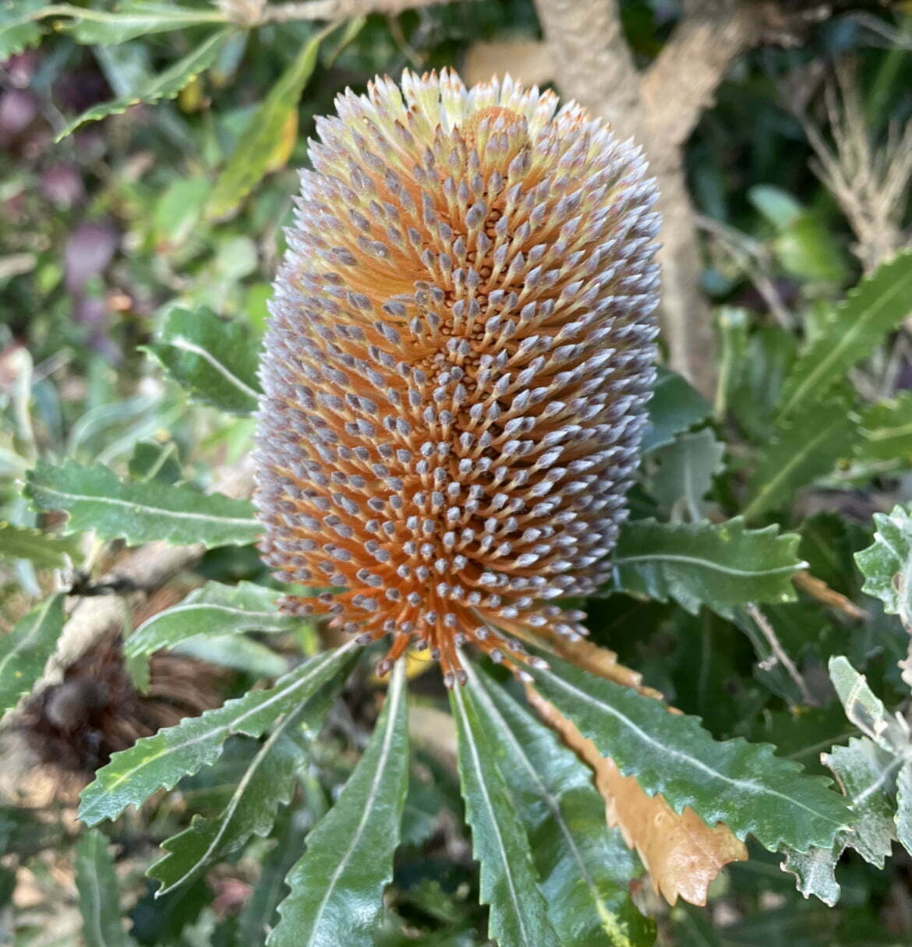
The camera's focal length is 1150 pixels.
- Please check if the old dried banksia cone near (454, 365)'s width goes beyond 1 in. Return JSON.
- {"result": true}
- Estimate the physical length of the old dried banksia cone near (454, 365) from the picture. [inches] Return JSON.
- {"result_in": 5}
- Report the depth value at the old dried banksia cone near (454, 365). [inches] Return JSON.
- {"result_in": 9}
